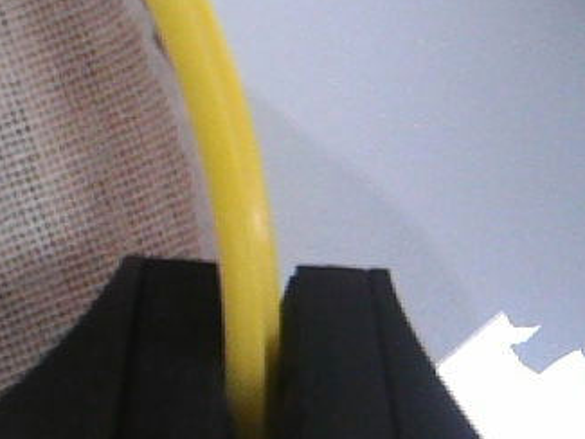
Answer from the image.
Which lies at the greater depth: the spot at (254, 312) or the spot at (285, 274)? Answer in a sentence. I'd go with the spot at (285, 274).
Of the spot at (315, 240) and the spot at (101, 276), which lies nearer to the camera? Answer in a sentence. The spot at (101, 276) sits closer.
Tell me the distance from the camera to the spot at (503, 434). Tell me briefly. Estimated at 10.1 inches.
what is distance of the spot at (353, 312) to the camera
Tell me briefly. 4.1 inches, roughly.
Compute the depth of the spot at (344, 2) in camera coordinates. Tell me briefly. About 10.4 inches.
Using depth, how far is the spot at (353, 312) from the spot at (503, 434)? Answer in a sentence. I'd say 6.6 inches.
